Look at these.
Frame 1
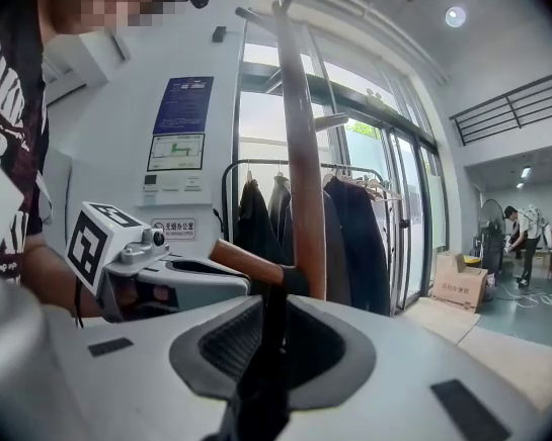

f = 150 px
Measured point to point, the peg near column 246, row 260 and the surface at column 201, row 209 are sixty-eight centimetres apart.
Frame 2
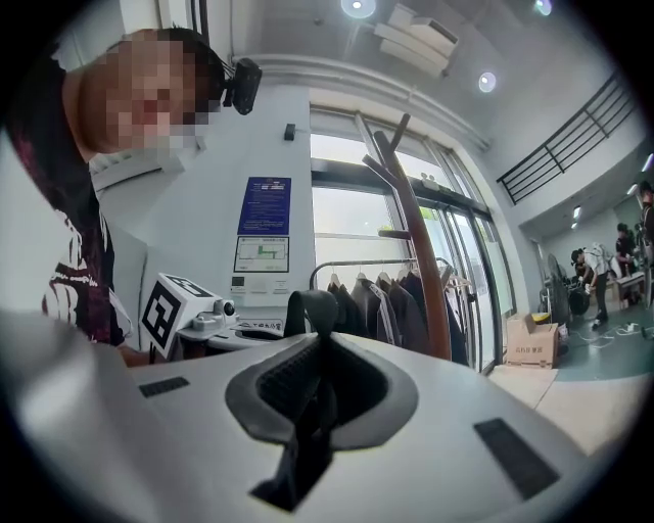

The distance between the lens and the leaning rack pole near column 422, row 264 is twenty-three centimetres.
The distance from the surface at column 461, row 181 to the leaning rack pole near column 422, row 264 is three hundred eighty-nine centimetres.
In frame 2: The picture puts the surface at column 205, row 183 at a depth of eighty-seven centimetres.
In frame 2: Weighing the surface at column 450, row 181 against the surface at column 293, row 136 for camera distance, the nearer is the surface at column 293, row 136.
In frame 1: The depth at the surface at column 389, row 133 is one hundred fifty-four centimetres.
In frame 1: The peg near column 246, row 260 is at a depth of twelve centimetres.
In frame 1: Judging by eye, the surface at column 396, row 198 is seventy-two centimetres from the camera.
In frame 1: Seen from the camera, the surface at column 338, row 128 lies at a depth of one hundred twenty-seven centimetres.
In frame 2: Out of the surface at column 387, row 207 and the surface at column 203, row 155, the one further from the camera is the surface at column 387, row 207.
